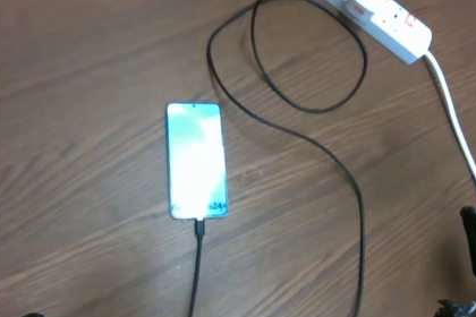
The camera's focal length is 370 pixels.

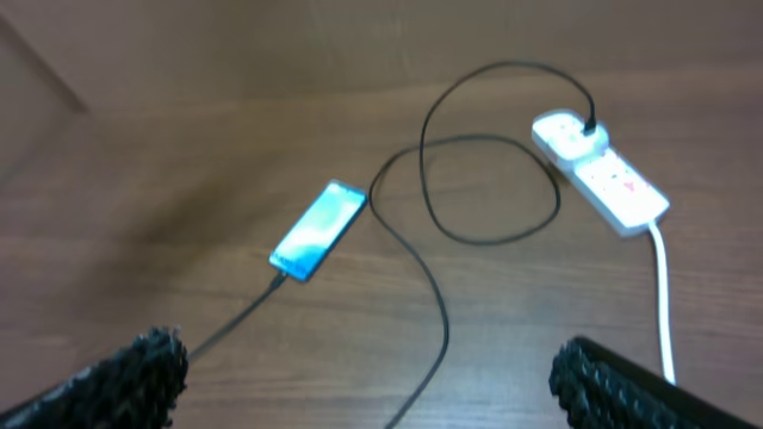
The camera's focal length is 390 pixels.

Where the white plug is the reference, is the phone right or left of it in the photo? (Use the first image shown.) left
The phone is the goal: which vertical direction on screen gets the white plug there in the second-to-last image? down
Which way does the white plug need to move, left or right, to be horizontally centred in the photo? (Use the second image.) left
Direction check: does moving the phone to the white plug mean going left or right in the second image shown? right
